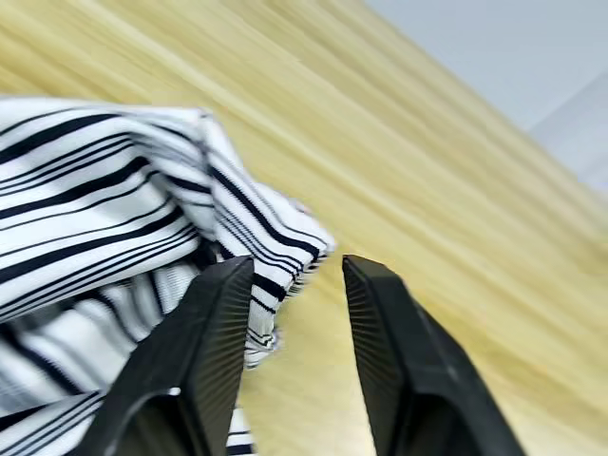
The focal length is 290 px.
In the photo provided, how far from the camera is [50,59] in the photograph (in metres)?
0.164

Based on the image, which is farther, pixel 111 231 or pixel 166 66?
pixel 166 66

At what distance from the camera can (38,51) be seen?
163 mm

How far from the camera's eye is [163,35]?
0.223 meters

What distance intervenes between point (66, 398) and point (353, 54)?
455 millimetres

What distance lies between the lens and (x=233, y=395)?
0.071 m

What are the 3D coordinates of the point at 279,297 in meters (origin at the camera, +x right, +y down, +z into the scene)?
(-0.010, 0.021, 0.116)

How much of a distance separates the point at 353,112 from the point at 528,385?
0.931 feet

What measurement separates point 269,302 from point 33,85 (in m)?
0.173

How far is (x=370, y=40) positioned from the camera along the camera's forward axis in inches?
18.28

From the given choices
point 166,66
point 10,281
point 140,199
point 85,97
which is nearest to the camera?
point 10,281

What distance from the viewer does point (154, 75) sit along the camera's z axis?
0.644 ft

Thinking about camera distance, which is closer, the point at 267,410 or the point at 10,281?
the point at 10,281

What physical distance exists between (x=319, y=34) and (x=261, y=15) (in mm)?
87

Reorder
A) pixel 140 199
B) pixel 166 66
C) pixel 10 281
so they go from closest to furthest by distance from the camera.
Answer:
pixel 10 281 → pixel 140 199 → pixel 166 66

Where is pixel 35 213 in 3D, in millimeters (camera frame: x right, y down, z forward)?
(-90, -11, 96)

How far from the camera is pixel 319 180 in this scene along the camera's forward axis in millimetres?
221

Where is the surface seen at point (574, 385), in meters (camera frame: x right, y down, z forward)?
(0.225, 0.117, 0.236)

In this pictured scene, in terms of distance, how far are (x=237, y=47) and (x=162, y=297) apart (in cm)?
25.4

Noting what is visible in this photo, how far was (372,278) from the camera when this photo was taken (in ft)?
0.244

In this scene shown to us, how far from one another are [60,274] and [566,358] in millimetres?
359

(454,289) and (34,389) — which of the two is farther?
(454,289)

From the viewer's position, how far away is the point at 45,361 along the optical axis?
90mm
